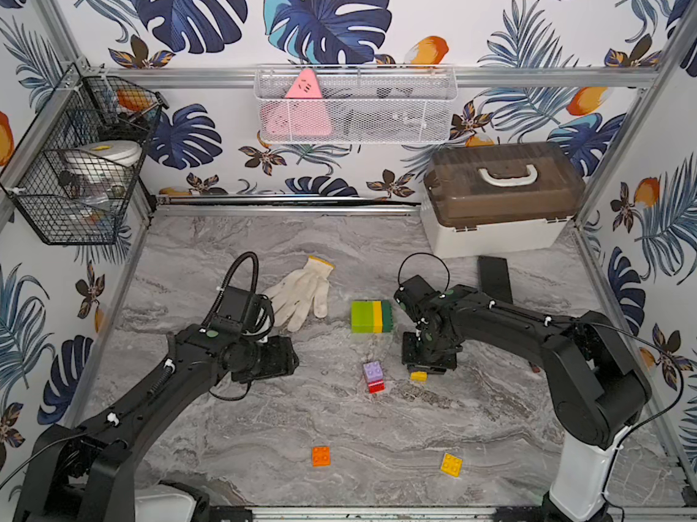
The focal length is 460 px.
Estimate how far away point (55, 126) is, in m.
0.828
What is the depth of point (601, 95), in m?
0.996
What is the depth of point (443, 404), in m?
0.910
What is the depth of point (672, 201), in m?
0.928
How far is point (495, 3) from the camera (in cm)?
84.6
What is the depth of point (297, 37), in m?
0.898
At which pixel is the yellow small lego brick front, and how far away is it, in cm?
(451, 464), 82.9 cm
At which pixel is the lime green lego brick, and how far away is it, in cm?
(361, 312), 99.6 cm
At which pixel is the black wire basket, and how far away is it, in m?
(75, 172), 0.822 m
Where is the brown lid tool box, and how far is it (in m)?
(502, 196), 0.997 m
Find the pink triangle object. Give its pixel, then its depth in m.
(302, 114), 0.885 m
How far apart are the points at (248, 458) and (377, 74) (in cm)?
78.9
